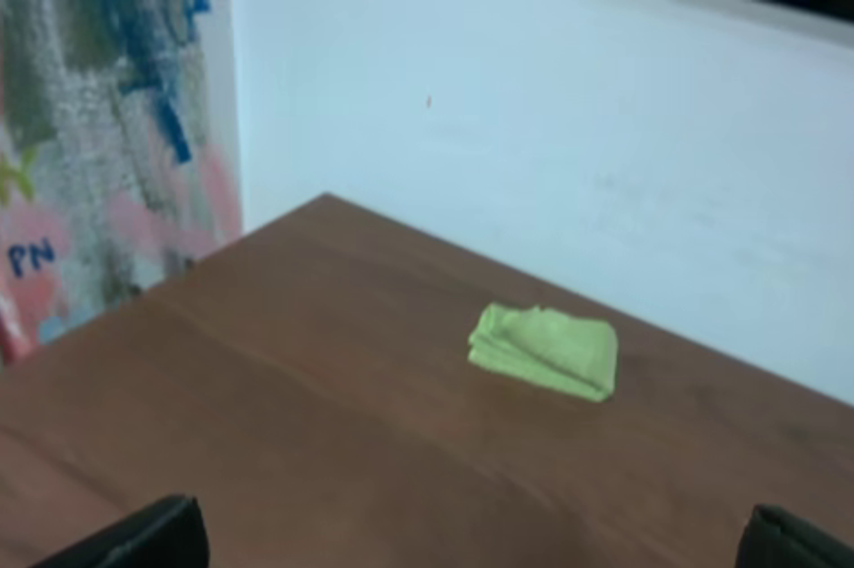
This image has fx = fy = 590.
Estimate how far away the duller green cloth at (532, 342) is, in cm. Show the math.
True size ≈ 15.9 cm
Opposite edges: (478, 328), (615, 365)
Size in the image = √((615 - 478)² + (365 - 328)²) = 142 px
Depth = focal length × true size / size in the image = 590 × 15.9 / 142 = 66.1 cm
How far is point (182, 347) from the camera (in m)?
0.607
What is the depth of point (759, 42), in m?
0.613
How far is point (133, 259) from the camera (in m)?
0.892
